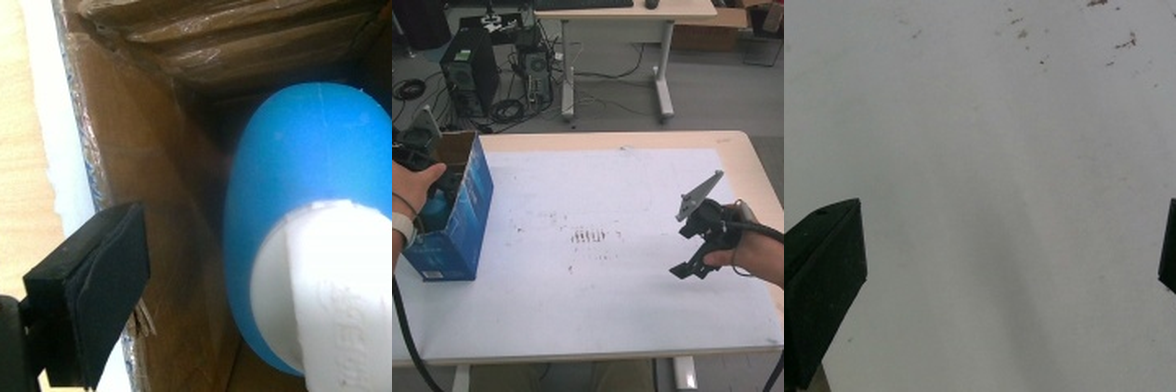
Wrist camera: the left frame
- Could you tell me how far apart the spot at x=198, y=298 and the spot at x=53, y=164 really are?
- 0.196 m
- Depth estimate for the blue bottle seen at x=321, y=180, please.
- 0.066 m
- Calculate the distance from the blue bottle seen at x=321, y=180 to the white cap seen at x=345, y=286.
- 0.025 m
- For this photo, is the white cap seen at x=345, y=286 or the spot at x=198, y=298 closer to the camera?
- The white cap seen at x=345, y=286
